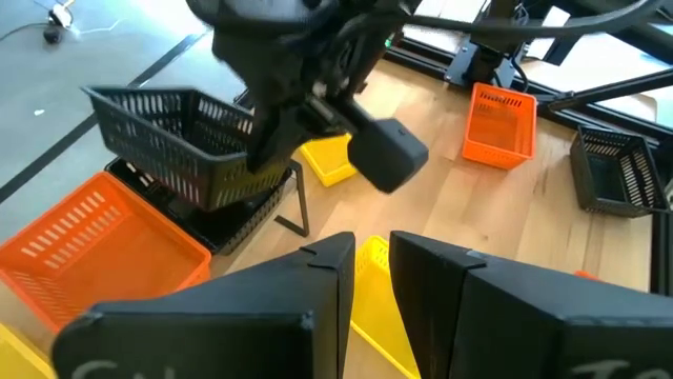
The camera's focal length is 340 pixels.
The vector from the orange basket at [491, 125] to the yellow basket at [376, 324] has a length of 462 mm.
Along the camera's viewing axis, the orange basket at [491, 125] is 684 mm out.
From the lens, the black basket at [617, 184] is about 627 mm away.
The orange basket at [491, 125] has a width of 123 mm.
